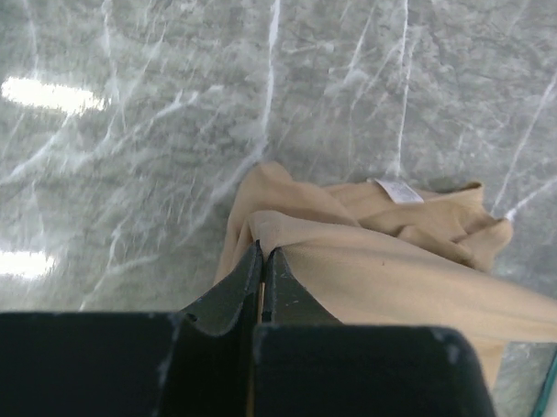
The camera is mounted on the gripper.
range to the surface at <337, 213>	23 centimeters.
sensor-to-surface at <333, 151> distance	25 centimeters.
the surface at <435, 15> distance to camera	26 centimeters.
estimated depth of the surface at <358, 251>	16 centimeters.
the surface at <100, 288> distance from lens	21 centimeters.
direct distance the surface at <333, 151>–the surface at <493, 66>	16 centimeters.
camera-to-surface at <493, 66> distance	29 centimeters.
